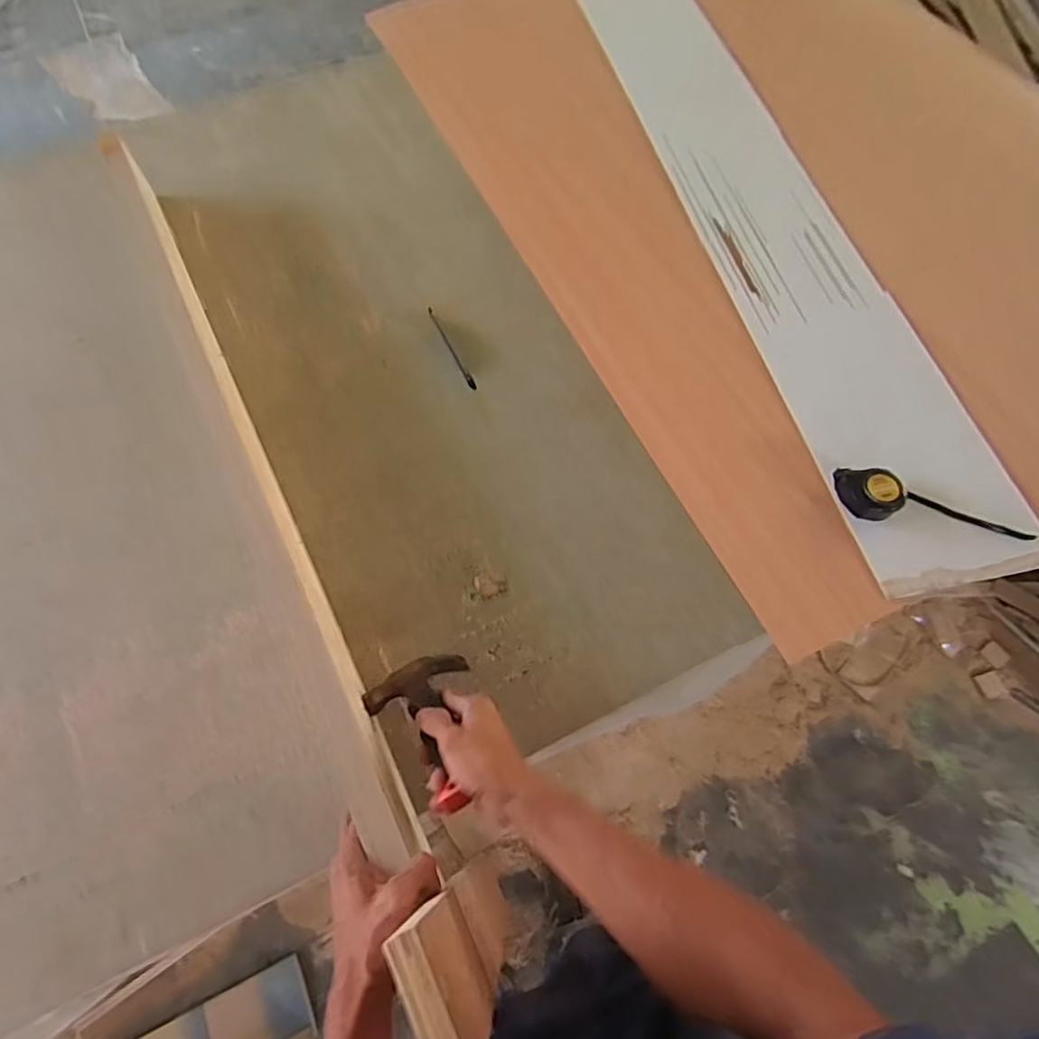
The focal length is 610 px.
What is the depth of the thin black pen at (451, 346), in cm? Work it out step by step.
Edges: (427, 307), (476, 390)
Physical size across the view ~ 13.3 cm
Size in the image = sqrt((476 - 427)**2 + (390 - 307)**2) = 96 px
Distance from the camera = focal length * physical size / size in the image = 610 * 13.3 / 96 = 84.5 cm
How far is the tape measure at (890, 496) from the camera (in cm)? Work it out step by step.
Edges: (847, 510), (1035, 534)
Physical size across the view ~ 21.9 cm
Size in the image = sqrt((1035 - 847)**2 + (534 - 510)**2) = 190 px
Distance from the camera = focal length * physical size / size in the image = 610 * 21.9 / 190 = 70.3 cm
